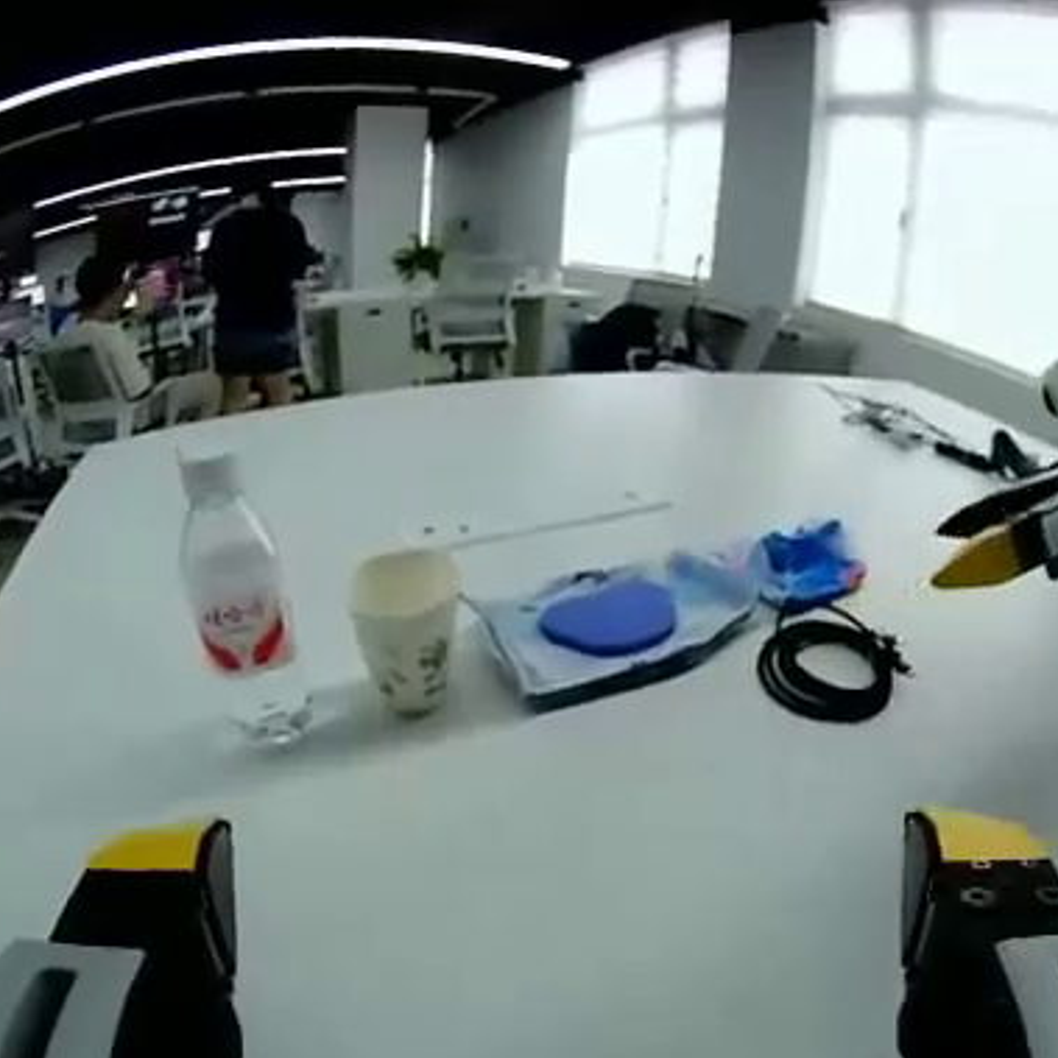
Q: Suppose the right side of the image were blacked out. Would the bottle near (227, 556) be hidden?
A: no
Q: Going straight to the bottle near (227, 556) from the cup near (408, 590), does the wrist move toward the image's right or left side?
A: left
